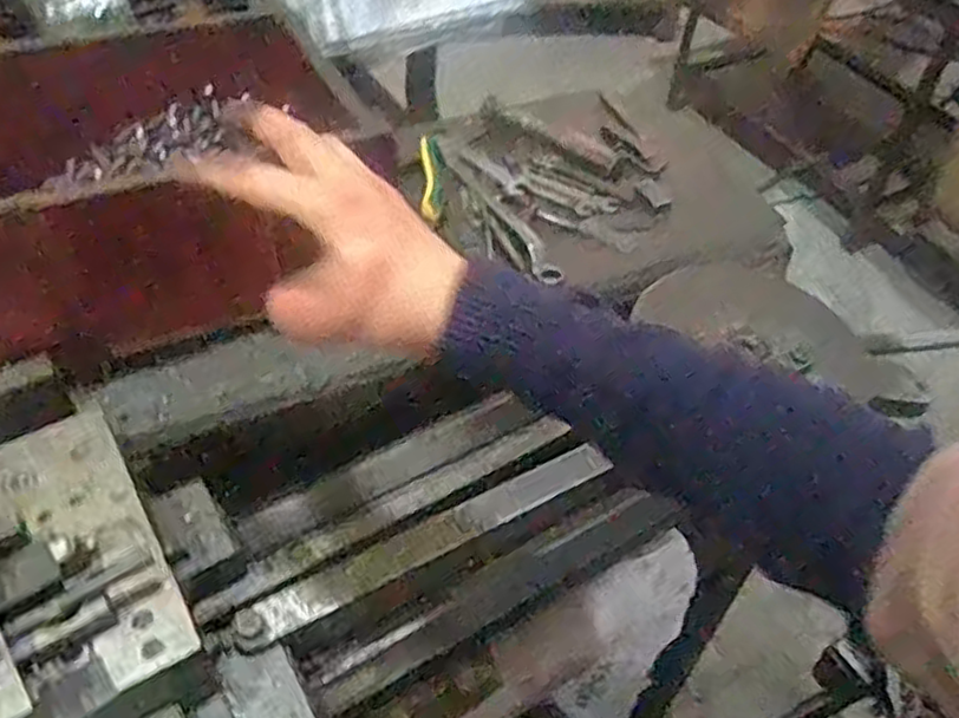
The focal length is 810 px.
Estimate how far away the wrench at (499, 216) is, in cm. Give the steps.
Edge pixels: (453, 155), (551, 283)
Actual size across the view ≈ 15.9 cm
Size in pixels = √((551 - 453)² + (283 - 155)²) = 161 px
Distance from the camera = focal length · actual size / size in pixels = 810 · 15.9 / 161 = 80.0 cm
